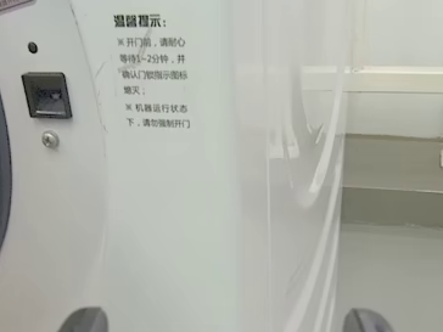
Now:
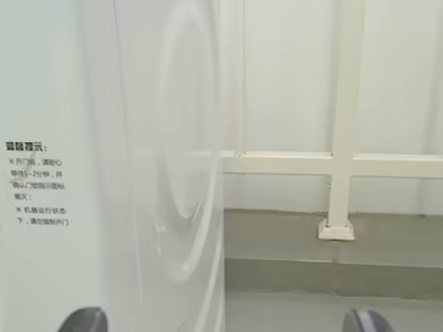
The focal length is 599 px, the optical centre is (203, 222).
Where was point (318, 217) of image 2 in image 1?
[441, 142]
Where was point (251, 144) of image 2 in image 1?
[367, 61]
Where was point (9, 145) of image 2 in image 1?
[118, 20]
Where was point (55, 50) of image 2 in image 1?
out of view
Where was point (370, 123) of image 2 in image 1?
out of view
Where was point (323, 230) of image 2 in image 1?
out of view
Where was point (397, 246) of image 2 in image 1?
out of view
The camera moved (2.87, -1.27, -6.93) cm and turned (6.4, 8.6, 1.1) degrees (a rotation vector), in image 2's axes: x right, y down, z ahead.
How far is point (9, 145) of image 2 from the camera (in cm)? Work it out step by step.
Same point in image 1: (118, 20)
Lens distortion: small
Without the rotation = (118, 20) rotated by (-6.4, -8.6, -1.1) degrees = (24, 89)
Shift in y = 89 - 145 = -56 px
Pixels from centre = 89 - 222 = -133 px
Depth = (focal length * move down - pixels from centre * move ahead) / shift = (599 * (-1.27) - (-133) * (-6.93)) / (-56) = (-760.73 - 921.69) / (-56) = -1682.42 / (-56) = 30.0 cm
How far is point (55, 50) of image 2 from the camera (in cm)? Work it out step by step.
Same point in image 1: out of view, so can't triangulate
Depth by eye ~ 28.1 cm
